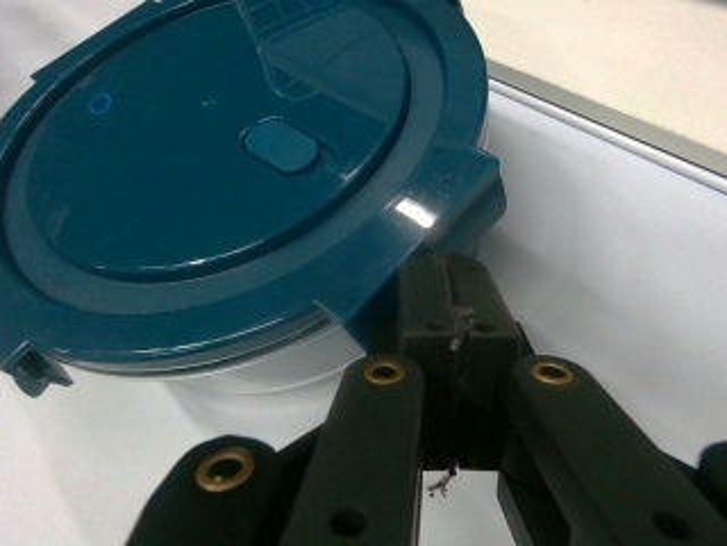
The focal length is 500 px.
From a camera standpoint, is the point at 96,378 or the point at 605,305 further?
the point at 96,378

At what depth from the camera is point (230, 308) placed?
9.3cm

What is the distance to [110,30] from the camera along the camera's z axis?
0.568 feet

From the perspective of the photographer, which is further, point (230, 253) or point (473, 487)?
point (473, 487)

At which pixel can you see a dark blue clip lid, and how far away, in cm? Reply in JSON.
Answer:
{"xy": [216, 171], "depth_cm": 11.6}

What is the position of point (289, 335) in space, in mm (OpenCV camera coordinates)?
(-14, 12, 93)

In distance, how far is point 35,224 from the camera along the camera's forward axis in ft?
0.401

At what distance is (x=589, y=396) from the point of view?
2.53 inches

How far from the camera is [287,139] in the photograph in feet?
0.376

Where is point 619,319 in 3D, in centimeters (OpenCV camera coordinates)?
(8.0, 1.5, 15.0)

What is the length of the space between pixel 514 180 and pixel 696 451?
108mm

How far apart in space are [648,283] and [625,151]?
59 millimetres

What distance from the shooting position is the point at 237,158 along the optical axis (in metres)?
0.117

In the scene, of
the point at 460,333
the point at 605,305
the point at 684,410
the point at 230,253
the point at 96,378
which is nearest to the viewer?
the point at 460,333

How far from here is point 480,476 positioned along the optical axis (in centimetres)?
13.2

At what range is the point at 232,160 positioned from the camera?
0.117 metres

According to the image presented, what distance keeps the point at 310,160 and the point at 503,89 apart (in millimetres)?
140

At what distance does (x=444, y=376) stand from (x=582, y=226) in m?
0.120
